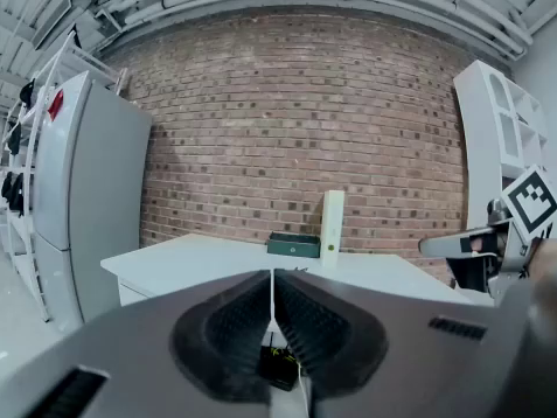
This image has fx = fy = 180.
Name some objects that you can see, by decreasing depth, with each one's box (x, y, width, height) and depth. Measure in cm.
1. dark green box: [267, 232, 53, 26]; 80.7 cm
2. white tall box: [320, 190, 24, 77]; 69.6 cm

